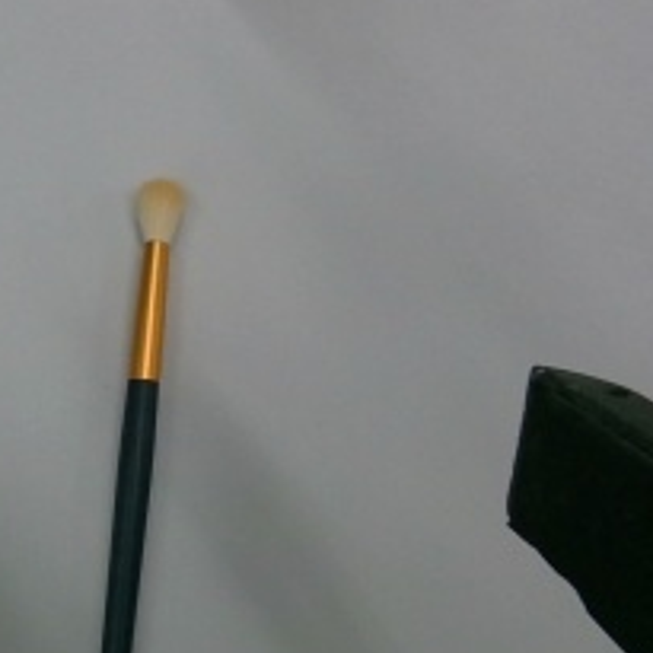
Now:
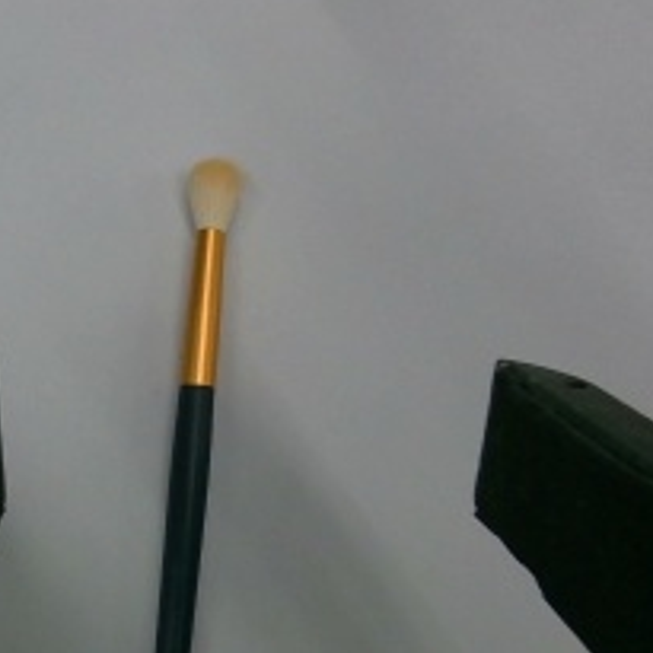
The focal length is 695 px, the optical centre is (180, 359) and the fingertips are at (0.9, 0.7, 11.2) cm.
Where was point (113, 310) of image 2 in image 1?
[68, 314]
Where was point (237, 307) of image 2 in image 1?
[181, 312]
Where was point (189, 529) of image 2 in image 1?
[133, 519]
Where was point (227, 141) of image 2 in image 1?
[178, 160]
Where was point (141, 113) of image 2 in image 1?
[96, 135]
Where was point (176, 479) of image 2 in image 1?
[124, 463]
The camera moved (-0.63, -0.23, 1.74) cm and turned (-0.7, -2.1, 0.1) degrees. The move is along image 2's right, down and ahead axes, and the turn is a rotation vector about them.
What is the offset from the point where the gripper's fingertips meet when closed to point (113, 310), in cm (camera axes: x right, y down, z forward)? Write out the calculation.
In image 1: (68, 314)
Lens distortion: small
Corrected for the turn = (68, 314) rotated by (0.7, 2.1, -0.1) degrees = (94, 306)
Shift in x = 94 - 113 = -19 px
Pixels from centre = 94 - 180 = -86 px
Depth = (focal length * move right - pixels from centre * move ahead) / shift = (695 * (-0.63) - (-86) * 1.74) / (-19) = (-437.85 - (-149.64)) / (-19) = -288.21 / (-19) = 15.2 cm
Right of the camera = (x - centre x) * depth / focal length = (113 - 180) * 15.2 / 695 = -1.5 cm
Down from the camera = (y - centre y) * depth / focal length = (310 - 359) * 15.2 / 695 = -1.1 cm
Offset = (right, down, depth) - fingertips = (-1.5, -1.1, 15.2) - (0.9, 0.7, 11.2) = (-2.4, -1.8, 4.0) cm
Between the fingers? no
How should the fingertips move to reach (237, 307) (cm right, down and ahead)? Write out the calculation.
In image 1: (181, 312)
Lens distortion: small
Corrected for the turn = (181, 312) rotated by (0.7, 2.1, -0.1) degrees = (206, 303)
Shift in x = 206 - 237 = -31 px
Pixels from centre = 206 - 180 = 26 px
Depth = (focal length * move right - pixels from centre * move ahead) / shift = (695 * (-0.63) - 26 * 1.74) / (-31) = (-437.85 - 45.24) / (-31) = -483.09 / (-31) = 15.6 cm
Right of the camera = (x - centre x) * depth / focal length = (237 - 180) * 15.6 / 695 = 1.3 cm
Down from the camera = (y - centre y) * depth / focal length = (307 - 359) * 15.6 / 695 = -1.2 cm
Offset = (right, down, depth) - fingertips = (1.3, -1.2, 15.6) - (0.9, 0.7, 11.2) = (0.4, -1.9, 4.4) cm
Between the fingers? no
